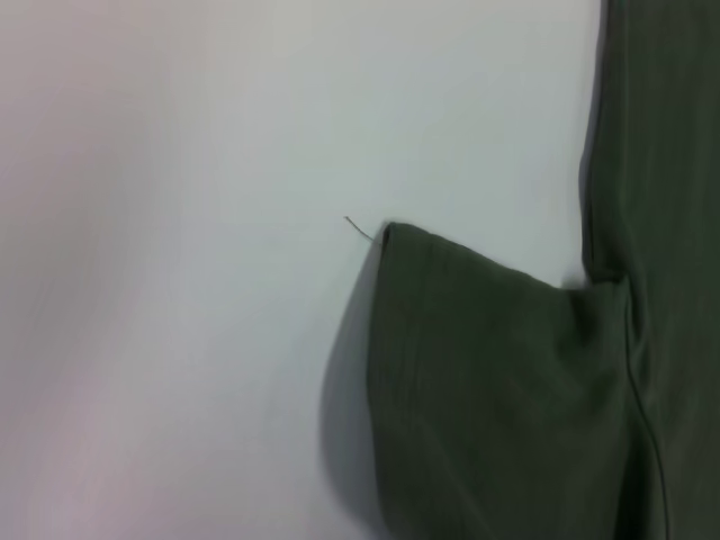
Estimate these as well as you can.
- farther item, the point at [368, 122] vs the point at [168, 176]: the point at [368, 122]
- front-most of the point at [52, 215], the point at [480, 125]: the point at [52, 215]
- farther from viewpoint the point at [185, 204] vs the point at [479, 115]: the point at [479, 115]
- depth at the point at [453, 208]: 23cm
